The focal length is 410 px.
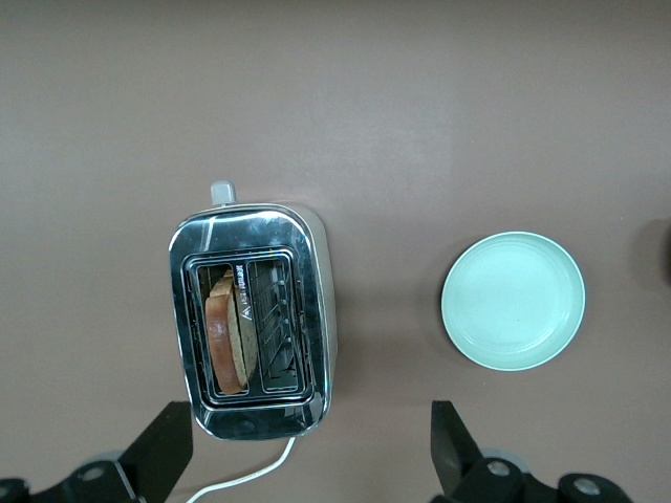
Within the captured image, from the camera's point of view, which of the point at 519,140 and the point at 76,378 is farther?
the point at 76,378

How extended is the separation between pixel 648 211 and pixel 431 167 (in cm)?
31.0

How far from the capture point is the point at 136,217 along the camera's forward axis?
0.592 metres

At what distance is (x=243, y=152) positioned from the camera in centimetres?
57.5

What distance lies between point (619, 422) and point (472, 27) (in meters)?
0.609

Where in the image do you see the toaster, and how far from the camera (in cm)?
(253, 314), 41.9 cm

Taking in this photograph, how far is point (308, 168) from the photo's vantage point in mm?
574

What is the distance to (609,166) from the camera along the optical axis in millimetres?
557

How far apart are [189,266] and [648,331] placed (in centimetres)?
63.2

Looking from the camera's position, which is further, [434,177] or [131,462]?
[434,177]

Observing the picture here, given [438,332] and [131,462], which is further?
[438,332]

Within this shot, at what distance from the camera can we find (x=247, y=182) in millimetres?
580

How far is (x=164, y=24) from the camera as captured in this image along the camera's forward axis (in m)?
0.557

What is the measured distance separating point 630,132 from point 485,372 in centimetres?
39.0

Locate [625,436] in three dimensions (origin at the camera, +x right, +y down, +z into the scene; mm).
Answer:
(429, 270, 603)

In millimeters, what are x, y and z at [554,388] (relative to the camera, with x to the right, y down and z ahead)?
(320, 196, 599)

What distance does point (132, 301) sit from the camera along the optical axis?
1.994 ft

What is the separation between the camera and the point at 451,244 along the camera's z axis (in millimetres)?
579
